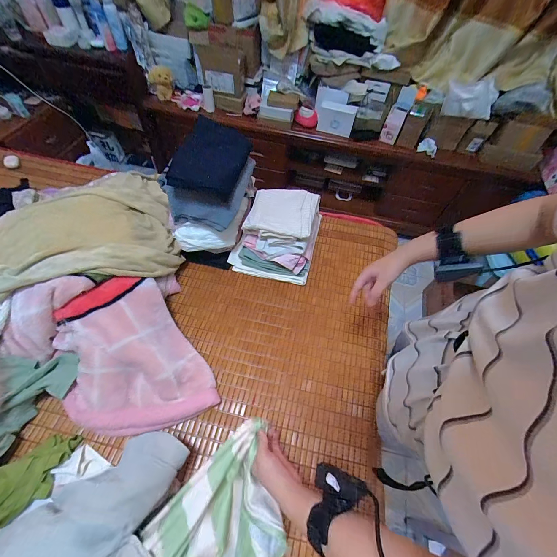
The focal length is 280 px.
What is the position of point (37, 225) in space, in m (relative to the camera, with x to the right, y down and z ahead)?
(-0.666, -0.145, 0.765)

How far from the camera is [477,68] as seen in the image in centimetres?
111.9

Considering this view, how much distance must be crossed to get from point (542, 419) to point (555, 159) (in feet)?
4.674

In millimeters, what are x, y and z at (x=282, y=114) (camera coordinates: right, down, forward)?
(20, -756, 1275)

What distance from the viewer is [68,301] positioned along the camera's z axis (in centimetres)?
66.9

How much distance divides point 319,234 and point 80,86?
5.007ft

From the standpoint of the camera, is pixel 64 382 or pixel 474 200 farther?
pixel 474 200

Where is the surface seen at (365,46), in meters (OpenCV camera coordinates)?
(0.361, -0.967, 1.152)

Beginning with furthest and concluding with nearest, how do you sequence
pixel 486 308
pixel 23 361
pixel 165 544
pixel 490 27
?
pixel 490 27
pixel 23 361
pixel 165 544
pixel 486 308

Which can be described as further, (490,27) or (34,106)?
(34,106)

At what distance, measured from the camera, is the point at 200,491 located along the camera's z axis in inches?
18.99

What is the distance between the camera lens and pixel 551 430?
7.68 inches

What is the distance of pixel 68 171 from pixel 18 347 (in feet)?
2.720

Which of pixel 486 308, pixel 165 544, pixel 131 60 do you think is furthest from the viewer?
pixel 131 60

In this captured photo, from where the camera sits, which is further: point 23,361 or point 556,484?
point 23,361

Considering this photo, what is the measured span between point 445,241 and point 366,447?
20.36 inches

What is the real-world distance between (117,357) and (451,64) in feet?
5.337

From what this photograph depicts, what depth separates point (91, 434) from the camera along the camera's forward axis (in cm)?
66.3

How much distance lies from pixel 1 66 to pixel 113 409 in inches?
71.13

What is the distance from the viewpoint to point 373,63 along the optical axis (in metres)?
1.188

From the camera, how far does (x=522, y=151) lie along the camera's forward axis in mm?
1163

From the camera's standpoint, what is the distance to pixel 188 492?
0.485 m

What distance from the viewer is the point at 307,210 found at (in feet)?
2.838
